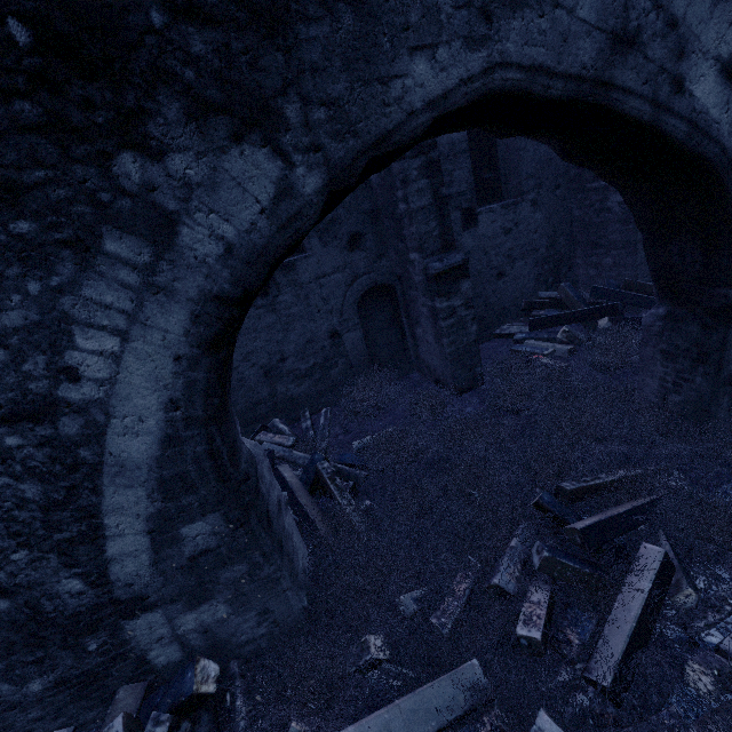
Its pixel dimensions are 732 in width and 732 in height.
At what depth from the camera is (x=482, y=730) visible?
2.10m

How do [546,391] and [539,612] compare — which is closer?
[539,612]

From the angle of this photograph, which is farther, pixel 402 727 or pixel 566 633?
pixel 566 633

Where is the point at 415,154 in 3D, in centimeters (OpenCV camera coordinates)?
(69, -293, 509)

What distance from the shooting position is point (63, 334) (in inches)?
74.5

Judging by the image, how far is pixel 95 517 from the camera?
2.23m

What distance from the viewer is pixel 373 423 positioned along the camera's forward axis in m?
6.15

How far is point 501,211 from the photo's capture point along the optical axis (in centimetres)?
719

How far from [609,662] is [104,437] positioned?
3.38 meters

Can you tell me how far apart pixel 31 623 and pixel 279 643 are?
1658mm

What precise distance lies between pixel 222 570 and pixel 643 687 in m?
2.72

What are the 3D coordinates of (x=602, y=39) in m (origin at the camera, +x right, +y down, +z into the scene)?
(1.38, -1.90, 2.13)

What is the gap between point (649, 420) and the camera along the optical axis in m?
4.04

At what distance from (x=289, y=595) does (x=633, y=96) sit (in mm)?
4237

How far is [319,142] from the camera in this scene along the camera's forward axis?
1.94 m

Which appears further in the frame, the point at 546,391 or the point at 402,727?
the point at 546,391

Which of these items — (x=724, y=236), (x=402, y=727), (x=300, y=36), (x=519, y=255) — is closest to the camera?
(x=300, y=36)

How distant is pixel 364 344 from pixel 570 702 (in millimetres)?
5444

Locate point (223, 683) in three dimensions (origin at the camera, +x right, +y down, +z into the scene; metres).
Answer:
(-1.10, 2.45, 2.83)

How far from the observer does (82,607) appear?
2387mm

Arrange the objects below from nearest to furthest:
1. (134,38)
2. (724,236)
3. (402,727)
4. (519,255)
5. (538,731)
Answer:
(134,38) → (538,731) → (402,727) → (724,236) → (519,255)

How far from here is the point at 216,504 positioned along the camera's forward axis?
8.02 feet

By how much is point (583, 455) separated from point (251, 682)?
389 cm
